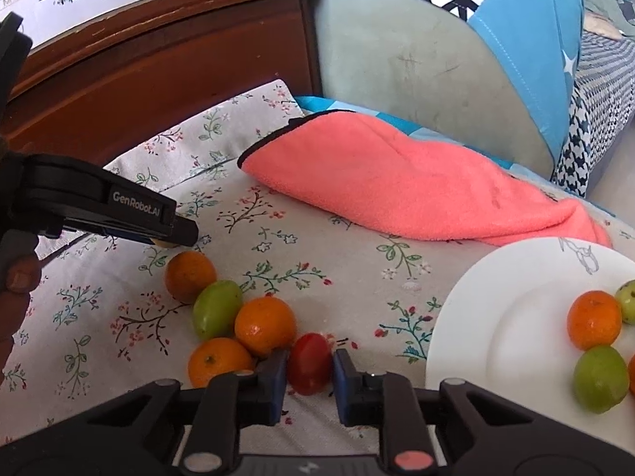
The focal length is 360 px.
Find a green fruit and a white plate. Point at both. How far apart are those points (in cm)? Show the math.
Green fruit: pixel (216, 307), depth ~ 18.1 cm
White plate: pixel (524, 296), depth ~ 17.5 cm
Offset in the image plane ~ 16.9 cm
Depth offset = 18.1 - 17.5 = 0.6 cm
Straight-line distance = sqrt(offset in the image plane**2 + depth offset**2) = sqrt(16.9**2 + 0.6**2) = 16.9 cm
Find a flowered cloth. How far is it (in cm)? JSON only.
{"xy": [351, 257], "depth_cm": 22.5}
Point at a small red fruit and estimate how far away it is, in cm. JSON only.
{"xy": [309, 368], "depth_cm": 13.6}
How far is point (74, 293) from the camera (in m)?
0.235
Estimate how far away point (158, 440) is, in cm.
6.9
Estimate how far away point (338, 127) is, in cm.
28.1
